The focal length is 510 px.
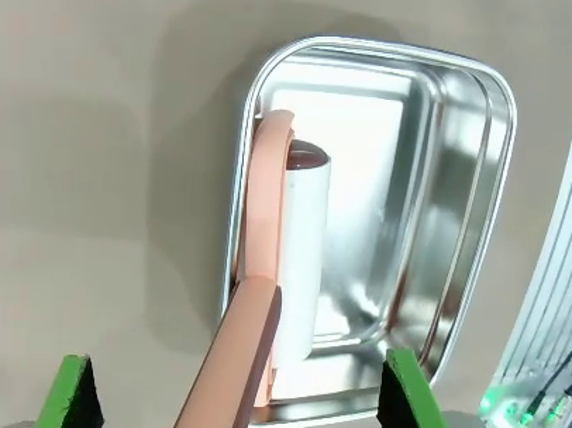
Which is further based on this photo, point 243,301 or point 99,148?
point 99,148

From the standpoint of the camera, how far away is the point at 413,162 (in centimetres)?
26.6

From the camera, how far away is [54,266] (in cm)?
22.8

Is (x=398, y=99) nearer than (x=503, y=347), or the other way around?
(x=398, y=99)

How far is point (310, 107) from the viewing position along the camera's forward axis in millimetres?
239

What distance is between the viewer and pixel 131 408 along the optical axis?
0.276 m

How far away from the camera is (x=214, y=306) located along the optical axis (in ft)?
0.872

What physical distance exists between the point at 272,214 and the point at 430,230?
0.378ft

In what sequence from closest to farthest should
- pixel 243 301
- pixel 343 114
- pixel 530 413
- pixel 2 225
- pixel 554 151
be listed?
pixel 243 301 → pixel 2 225 → pixel 343 114 → pixel 554 151 → pixel 530 413

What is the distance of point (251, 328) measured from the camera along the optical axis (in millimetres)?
169

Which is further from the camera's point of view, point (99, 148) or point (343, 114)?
point (343, 114)

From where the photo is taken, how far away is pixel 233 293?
18.9cm

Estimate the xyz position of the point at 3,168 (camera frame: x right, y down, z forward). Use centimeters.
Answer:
(-12.5, -2.1, 20.3)

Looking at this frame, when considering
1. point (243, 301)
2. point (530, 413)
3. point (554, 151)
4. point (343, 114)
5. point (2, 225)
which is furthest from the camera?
point (530, 413)

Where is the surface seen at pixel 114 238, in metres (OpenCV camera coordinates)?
(-0.081, 0.012, 0.234)

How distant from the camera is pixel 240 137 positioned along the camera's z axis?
0.177 m

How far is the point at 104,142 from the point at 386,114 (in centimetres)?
13.7

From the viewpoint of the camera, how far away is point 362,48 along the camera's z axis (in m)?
0.178

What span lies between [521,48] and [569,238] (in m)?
0.381

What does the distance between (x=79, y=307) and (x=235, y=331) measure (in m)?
0.115

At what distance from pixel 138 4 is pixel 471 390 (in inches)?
13.98

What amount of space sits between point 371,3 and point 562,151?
17.4cm

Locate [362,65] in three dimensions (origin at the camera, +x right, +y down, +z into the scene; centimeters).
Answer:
(3.7, -7.0, 23.3)
